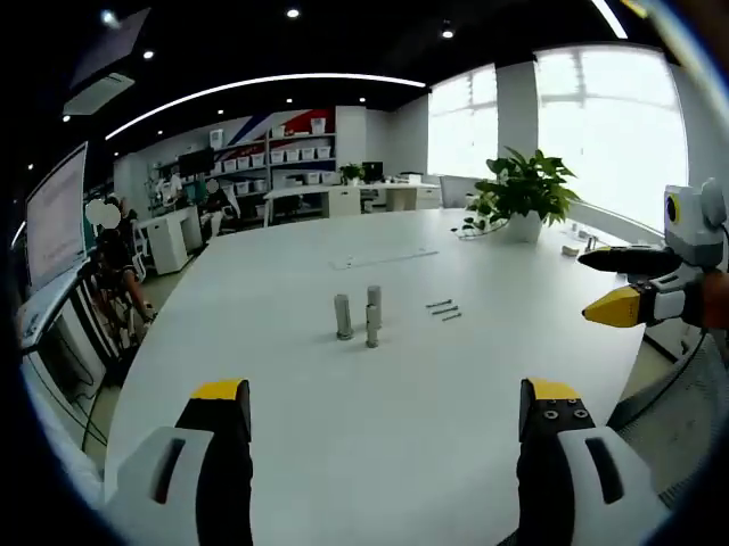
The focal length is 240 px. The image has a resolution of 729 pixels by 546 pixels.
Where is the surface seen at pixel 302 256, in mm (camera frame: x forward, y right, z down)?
(642, -211, -57)

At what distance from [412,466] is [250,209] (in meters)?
5.45

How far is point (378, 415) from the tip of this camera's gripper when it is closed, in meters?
0.14

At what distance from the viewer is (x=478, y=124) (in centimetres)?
282.7

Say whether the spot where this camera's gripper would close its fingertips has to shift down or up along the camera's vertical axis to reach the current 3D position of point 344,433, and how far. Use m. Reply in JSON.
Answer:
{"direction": "down", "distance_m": 0.096}

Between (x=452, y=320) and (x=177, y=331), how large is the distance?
49.4 cm

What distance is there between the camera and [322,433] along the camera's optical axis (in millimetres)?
199

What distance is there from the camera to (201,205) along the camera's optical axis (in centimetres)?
338.2

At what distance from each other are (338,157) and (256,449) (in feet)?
18.74

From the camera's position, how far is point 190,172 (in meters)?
2.60

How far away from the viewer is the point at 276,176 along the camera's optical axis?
182.86 inches

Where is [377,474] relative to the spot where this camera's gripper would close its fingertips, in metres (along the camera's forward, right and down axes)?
(0.044, -0.005, 0.116)

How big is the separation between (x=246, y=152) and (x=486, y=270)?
5.61 m

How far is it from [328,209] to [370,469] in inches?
121.62

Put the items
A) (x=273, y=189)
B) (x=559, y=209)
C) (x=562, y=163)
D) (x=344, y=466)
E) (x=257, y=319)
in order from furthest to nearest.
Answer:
(x=273, y=189), (x=559, y=209), (x=562, y=163), (x=257, y=319), (x=344, y=466)

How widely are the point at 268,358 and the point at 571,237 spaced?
134.0cm

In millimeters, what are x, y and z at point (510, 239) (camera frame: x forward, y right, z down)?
(815, 502, -144)

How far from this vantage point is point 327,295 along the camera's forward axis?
45.3 centimetres

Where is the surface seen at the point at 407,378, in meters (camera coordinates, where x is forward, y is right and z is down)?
(0.270, 0.034, 0.121)

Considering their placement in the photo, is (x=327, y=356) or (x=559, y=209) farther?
(x=559, y=209)

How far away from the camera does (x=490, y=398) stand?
0.754ft

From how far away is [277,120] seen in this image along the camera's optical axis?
14.093 feet

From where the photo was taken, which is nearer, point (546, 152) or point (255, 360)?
point (255, 360)

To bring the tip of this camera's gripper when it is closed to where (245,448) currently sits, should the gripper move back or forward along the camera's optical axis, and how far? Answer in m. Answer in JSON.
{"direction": "back", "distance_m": 0.057}

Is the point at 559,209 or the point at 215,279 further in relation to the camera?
the point at 559,209

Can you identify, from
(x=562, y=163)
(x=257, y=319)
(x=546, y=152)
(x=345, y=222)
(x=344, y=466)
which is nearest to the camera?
(x=344, y=466)

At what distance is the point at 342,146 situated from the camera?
4.95 metres
